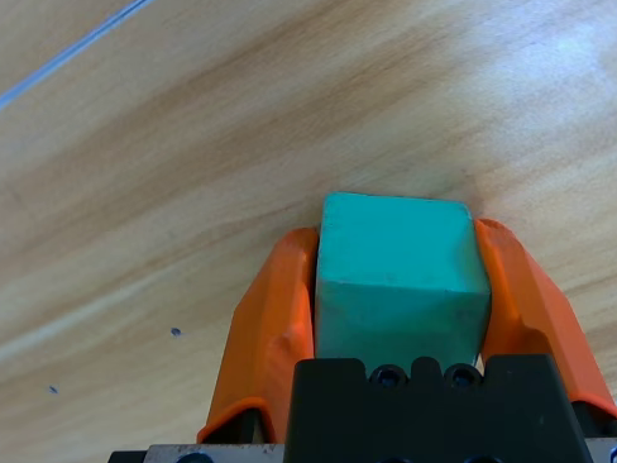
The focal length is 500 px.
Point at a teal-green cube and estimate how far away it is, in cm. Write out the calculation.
Position in the image: (401, 283)
Edge pixels: (316, 279), (490, 293)
Apparent span = sqrt((490 - 316)^2 + (293 - 279)^2) = 175 px
True span: about 3.9 cm
Distance = focal length * true span / apparent span = 500 * 3.9 / 175 = 11.1 cm
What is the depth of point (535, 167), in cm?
13.7
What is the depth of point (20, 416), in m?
0.207
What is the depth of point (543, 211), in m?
0.144
